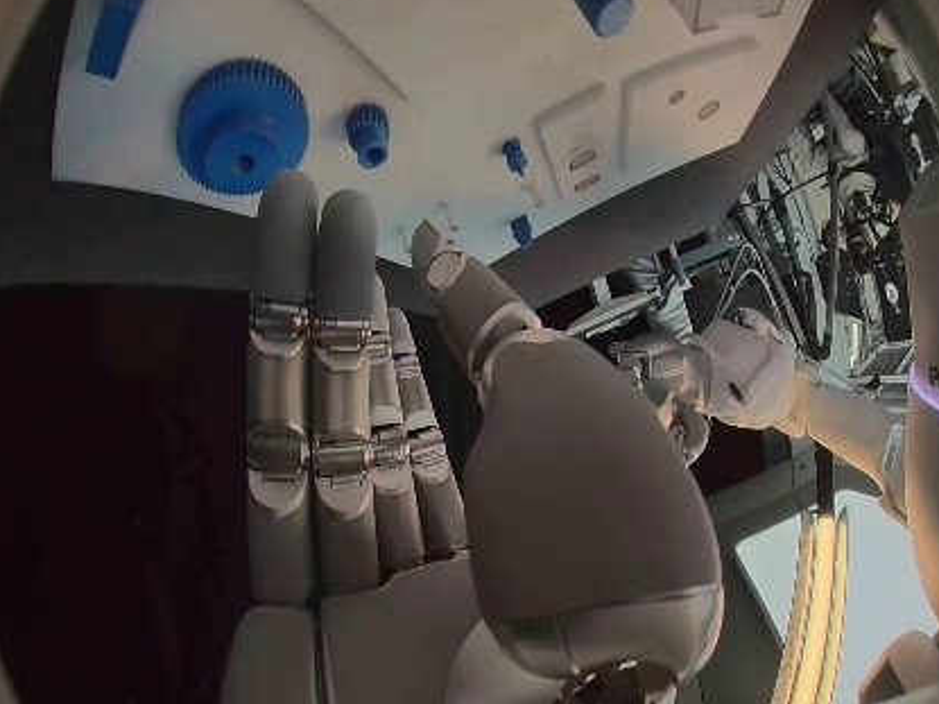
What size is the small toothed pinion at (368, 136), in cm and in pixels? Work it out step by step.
Physical span ≈ 2.6 cm
Opposite edges: (368, 105), (368, 166)
Apparent span = 166 - 105 = 61 px
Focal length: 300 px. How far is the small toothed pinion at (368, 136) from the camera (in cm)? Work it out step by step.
Depth = focal length × physical span / apparent span = 300 × 2.6 / 61 = 12.8 cm
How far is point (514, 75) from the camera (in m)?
0.13
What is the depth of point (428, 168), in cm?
18.2
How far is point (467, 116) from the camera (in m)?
0.15
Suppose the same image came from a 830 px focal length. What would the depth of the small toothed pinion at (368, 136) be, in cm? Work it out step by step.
Depth = focal length × physical span / apparent span = 830 × 2.6 / 61 = 35.4 cm
